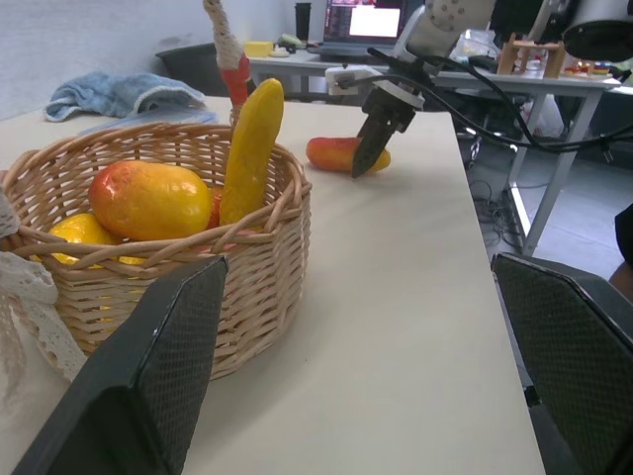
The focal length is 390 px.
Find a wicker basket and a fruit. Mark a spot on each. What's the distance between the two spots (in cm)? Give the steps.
Wicker basket: pixel (46, 183), depth ~ 27.5 cm
Fruit: pixel (145, 202), depth ~ 25.2 cm
Offset across the image ~ 8.2 cm
Depth offset = 27.5 - 25.2 = 2.3 cm
Straight-line distance = sqrt(offset across the image**2 + depth offset**2) = sqrt(8.2**2 + 2.3**2) = 8.5 cm
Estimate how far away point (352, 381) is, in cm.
24.4
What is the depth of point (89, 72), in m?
0.864
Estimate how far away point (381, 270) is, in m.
0.342
